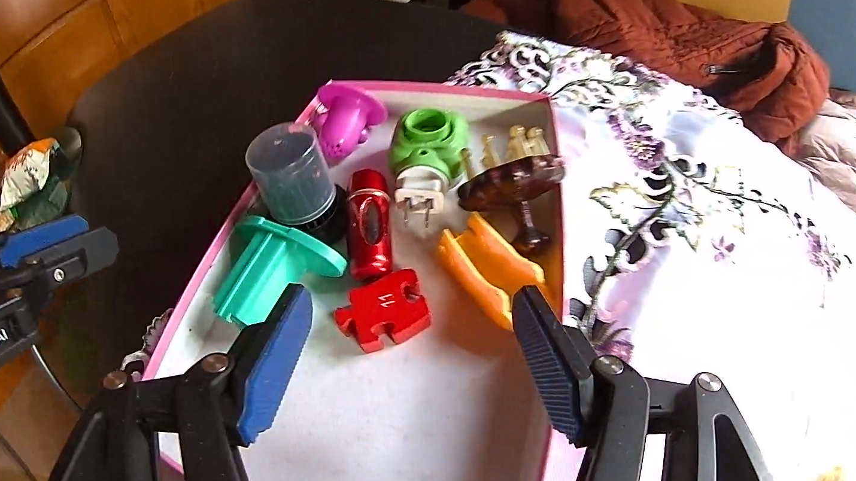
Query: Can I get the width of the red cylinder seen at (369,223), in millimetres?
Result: ~23 millimetres
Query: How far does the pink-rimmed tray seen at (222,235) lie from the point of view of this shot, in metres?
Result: ~0.198 metres
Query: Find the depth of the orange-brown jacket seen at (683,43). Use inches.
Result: ~18.3 inches
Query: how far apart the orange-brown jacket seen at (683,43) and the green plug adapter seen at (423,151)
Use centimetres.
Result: ~57.1 centimetres
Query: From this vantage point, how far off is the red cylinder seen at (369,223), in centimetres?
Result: ~20.2 centimetres
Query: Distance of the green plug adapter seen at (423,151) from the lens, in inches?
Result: ~8.7 inches
